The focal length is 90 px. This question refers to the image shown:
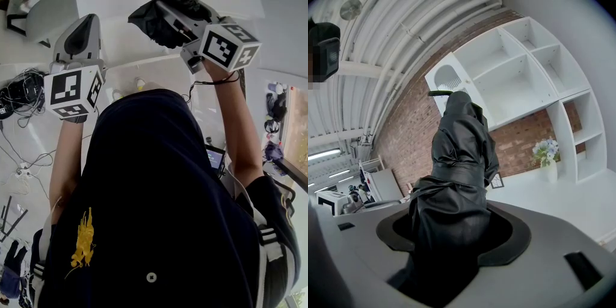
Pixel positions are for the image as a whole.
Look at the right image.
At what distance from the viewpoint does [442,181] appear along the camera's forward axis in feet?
0.257

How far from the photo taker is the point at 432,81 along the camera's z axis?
585 millimetres

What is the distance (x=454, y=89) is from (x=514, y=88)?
461 millimetres

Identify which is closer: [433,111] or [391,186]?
[433,111]

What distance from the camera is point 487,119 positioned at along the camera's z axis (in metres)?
0.491

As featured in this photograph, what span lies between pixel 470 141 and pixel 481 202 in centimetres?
6.1

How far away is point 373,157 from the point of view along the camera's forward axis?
2.564 metres

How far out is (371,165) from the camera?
198.9cm

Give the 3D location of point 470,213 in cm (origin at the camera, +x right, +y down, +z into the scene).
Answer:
(0.7, 4.7, 6.5)

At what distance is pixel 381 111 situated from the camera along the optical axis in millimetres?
1257

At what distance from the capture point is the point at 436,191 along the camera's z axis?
0.240 ft

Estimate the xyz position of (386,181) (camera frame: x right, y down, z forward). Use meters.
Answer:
(-1.689, 0.622, 1.645)

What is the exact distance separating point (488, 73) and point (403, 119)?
1.388 meters

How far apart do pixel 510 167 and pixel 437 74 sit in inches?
38.96

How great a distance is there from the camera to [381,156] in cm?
211.7

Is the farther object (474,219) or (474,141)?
(474,141)

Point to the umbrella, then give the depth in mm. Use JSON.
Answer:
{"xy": [459, 168], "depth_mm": 83}

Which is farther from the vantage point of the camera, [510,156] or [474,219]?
[510,156]
